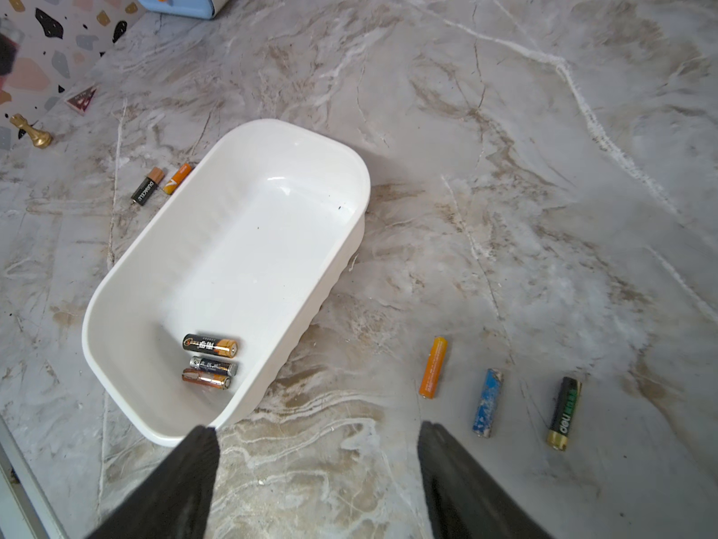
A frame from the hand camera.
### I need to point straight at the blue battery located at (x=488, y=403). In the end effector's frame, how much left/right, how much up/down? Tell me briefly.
You'd move 0.114 m right and 0.081 m down.

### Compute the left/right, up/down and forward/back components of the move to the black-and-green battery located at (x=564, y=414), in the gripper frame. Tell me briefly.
You'd move 0.157 m right, 0.078 m down and 0.073 m forward.

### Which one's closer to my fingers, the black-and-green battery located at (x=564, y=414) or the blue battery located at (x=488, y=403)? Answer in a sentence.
Looking at the black-and-green battery located at (x=564, y=414) and the blue battery located at (x=488, y=403), the one closer to the robot's fingers is the blue battery.

